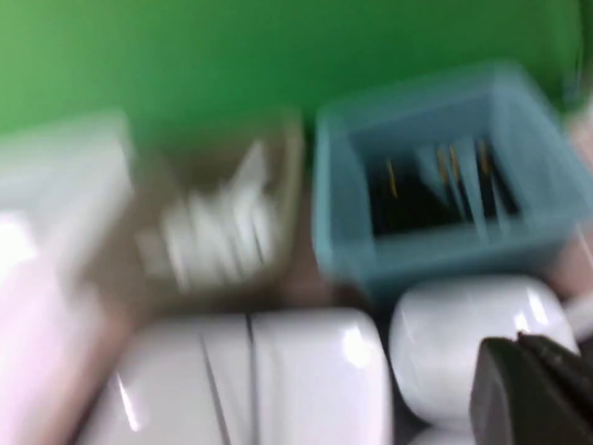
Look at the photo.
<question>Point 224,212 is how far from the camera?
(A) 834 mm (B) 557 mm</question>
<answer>B</answer>
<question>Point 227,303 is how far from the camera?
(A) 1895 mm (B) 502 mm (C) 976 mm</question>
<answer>B</answer>
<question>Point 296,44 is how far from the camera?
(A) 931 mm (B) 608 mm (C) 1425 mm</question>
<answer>B</answer>
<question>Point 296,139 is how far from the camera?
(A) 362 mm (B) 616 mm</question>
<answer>B</answer>
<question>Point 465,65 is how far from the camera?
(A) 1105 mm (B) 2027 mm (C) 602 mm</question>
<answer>C</answer>
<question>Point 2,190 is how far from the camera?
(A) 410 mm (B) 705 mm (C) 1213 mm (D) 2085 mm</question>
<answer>B</answer>
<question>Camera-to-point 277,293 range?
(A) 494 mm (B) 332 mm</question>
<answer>A</answer>
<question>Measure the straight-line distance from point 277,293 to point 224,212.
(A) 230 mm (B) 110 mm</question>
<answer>B</answer>
